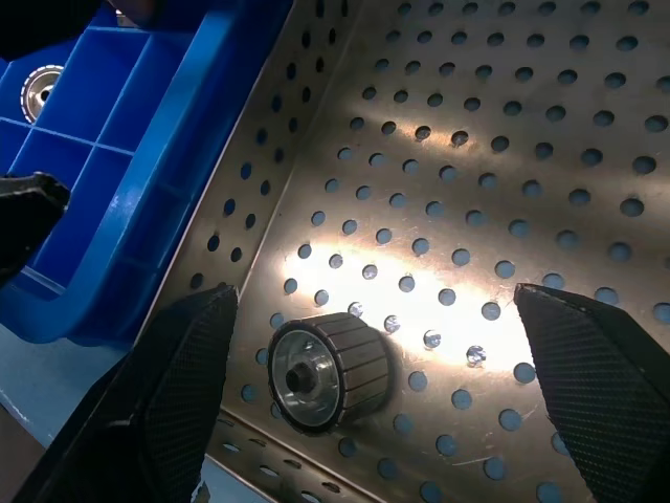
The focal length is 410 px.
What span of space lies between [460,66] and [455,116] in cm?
2.5

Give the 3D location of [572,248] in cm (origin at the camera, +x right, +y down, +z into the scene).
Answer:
(8.6, -0.1, 14.6)

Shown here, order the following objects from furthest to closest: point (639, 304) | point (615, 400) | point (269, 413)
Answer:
1. point (269, 413)
2. point (639, 304)
3. point (615, 400)

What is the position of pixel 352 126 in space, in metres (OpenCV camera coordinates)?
(0.010, -0.058, 0.194)

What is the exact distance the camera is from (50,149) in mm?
197

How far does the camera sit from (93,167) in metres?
0.178

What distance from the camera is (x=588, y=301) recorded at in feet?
0.271

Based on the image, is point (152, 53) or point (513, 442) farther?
point (152, 53)

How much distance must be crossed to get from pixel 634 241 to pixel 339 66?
0.485ft

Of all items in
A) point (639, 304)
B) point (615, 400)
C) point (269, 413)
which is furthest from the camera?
point (269, 413)

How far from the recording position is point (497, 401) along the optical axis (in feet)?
0.458

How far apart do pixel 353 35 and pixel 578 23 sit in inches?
3.90

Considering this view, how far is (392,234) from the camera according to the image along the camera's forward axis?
17.2 centimetres

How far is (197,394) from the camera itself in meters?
0.075

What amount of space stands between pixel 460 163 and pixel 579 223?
0.164 ft

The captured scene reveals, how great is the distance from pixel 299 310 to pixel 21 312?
100 millimetres

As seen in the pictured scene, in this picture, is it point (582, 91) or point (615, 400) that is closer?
point (615, 400)

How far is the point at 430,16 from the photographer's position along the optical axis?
19.6 cm

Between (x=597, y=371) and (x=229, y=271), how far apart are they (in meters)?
0.141

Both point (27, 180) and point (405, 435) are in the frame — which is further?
point (405, 435)

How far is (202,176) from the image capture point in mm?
161

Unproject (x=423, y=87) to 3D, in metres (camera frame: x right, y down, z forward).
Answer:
(0.042, -0.074, 0.186)

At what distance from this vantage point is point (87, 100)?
205 mm
